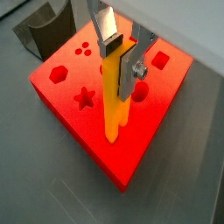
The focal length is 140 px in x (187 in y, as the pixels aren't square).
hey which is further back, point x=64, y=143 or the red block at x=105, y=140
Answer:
point x=64, y=143
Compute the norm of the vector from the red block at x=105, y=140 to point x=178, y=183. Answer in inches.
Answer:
5.1
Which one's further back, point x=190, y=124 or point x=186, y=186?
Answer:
point x=190, y=124
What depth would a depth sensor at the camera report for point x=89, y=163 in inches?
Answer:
9.4
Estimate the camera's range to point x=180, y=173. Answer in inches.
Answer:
8.9
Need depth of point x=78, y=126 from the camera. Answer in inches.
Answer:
8.3
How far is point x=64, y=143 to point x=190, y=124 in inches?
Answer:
9.5
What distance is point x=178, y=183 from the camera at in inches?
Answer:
8.6
